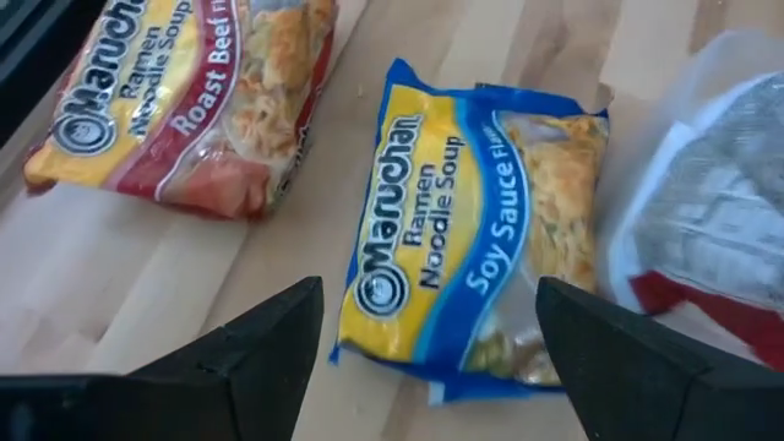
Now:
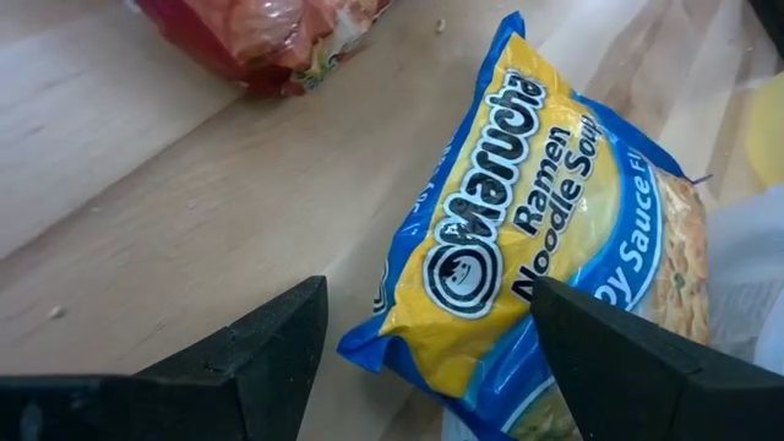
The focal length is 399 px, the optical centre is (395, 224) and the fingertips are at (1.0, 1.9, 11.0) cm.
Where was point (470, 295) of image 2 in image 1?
[389, 301]
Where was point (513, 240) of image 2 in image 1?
[406, 255]
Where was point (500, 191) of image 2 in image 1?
[393, 227]
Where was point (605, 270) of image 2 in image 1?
[484, 249]
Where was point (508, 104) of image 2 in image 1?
[390, 159]
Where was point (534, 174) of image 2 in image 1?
[413, 207]
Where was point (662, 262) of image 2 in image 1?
[532, 223]
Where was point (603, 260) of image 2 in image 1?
[480, 242]
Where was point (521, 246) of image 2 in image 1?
[413, 257]
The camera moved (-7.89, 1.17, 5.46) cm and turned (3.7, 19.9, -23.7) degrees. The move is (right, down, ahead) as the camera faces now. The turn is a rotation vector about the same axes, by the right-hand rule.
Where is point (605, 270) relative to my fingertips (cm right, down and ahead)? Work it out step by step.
Match in image 1: (484, 249)
Lens distortion: small
Corrected for the turn = (484, 249) rotated by (-3.7, -19.9, 23.7) degrees = (325, 279)
Disparity in x = 325 - 605 = -280 px
Pixels from centre = 325 - 395 = -70 px
Depth = (focal length · move right - pixels from centre · move ahead) / disparity = (399 · (-7.89) - (-70) · 5.46) / (-280) = (-3148.11 - (-382.2)) / (-280) = -2765.91 / (-280) = 9.9 cm
Right of the camera = (x - centre x) · depth / focal length = (605 - 395) · 9.9 / 399 = 5.2 cm
Down from the camera = (y - centre y) · depth / focal length = (270 - 224) · 9.9 / 399 = 1.1 cm
From the fingertips = (right, down, depth) - fingertips = (5.2, 1.1, 9.9) - (1.0, 1.9, 11.0) = (4.2, -0.8, -1.1) cm
Between the fingers? maybe
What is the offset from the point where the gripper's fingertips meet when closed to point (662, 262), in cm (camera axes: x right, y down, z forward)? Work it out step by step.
Match in image 1: (532, 223)
Lens distortion: small
Corrected for the turn = (532, 223) rotated by (-3.7, -19.9, 23.7) degrees = (377, 273)
Disparity in x = 377 - 662 = -285 px
Pixels from centre = 377 - 395 = -18 px
Depth = (focal length · move right - pixels from centre · move ahead) / disparity = (399 · (-7.89) - (-18) · 5.46) / (-285) = (-3148.11 - (-98.28)) / (-285) = -3049.83 / (-285) = 10.7 cm
Right of the camera = (x - centre x) · depth / focal length = (662 - 395) · 10.7 / 399 = 7.2 cm
Down from the camera = (y - centre y) · depth / focal length = (262 - 224) · 10.7 / 399 = 1.0 cm
From the fingertips = (right, down, depth) - fingertips = (7.2, 1.0, 10.7) - (1.0, 1.9, 11.0) = (6.2, -0.9, -0.3) cm
Between the fingers? no
